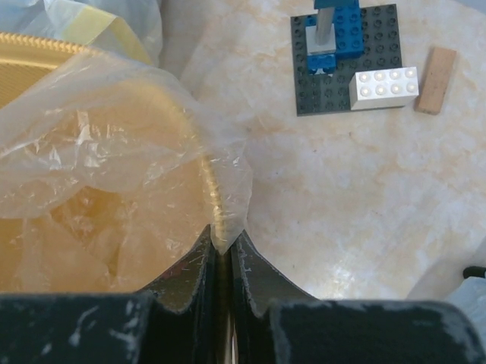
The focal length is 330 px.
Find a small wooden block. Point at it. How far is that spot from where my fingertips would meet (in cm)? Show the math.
Where the fingertips would meet: at (225, 229), depth ≈ 14.9 cm
Small wooden block: at (443, 56), depth ≈ 38.1 cm
Forward = object depth - fingertip depth = 38.1 - 14.9 = 23.2 cm
Right of the fingertips ≈ 24.9 cm
Down from the fingertips ≈ -17.1 cm
Total distance = sqrt(forward^2 + right^2 + down^2) = sqrt(23.2^2 + 24.9^2 + (-17.1)^2) = 38.1 cm
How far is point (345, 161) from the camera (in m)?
0.403
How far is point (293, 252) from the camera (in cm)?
40.5
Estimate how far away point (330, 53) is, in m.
0.381
